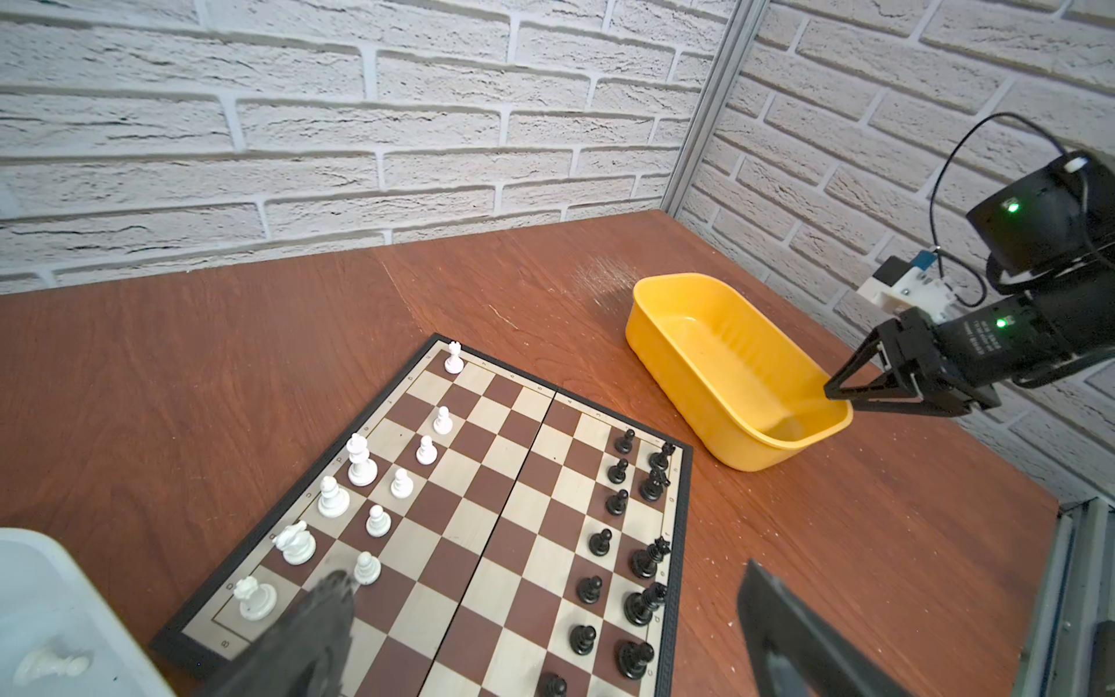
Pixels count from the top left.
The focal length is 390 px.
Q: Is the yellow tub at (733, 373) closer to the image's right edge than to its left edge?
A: yes
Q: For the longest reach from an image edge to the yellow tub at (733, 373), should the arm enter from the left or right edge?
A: left
